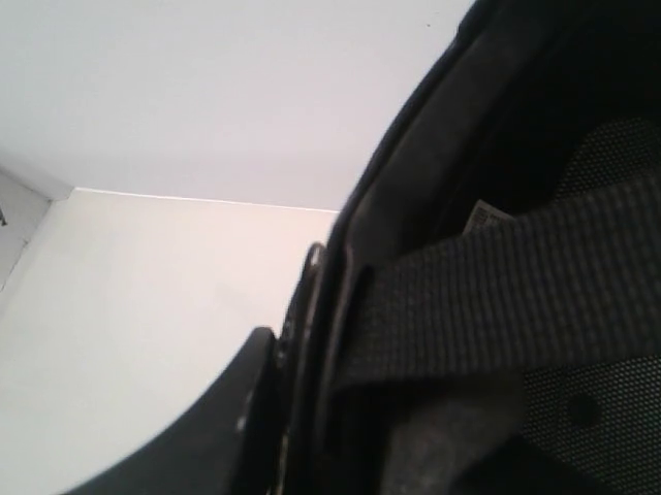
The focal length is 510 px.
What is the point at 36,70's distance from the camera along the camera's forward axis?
0.87m

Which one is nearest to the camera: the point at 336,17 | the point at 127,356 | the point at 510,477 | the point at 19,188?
the point at 510,477

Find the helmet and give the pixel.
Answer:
(496,278)

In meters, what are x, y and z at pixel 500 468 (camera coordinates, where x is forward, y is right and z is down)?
(0.064, 0.021, 0.030)

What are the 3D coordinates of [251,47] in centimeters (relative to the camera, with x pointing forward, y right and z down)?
(63.0, -9.6, -22.0)

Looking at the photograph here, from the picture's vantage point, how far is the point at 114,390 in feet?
3.51

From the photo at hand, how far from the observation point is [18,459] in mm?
1129

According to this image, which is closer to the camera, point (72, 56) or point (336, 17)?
point (336, 17)

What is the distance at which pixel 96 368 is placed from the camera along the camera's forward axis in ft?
3.71

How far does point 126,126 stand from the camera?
0.95 metres

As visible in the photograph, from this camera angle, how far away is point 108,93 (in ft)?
2.82

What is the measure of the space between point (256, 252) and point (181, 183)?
0.25 meters

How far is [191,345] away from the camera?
1.01 meters

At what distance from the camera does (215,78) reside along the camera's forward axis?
716mm

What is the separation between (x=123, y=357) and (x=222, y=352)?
28.1 cm

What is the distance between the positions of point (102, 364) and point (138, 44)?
73.3cm

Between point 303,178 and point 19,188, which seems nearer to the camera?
point 303,178

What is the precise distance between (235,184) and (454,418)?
0.98 meters
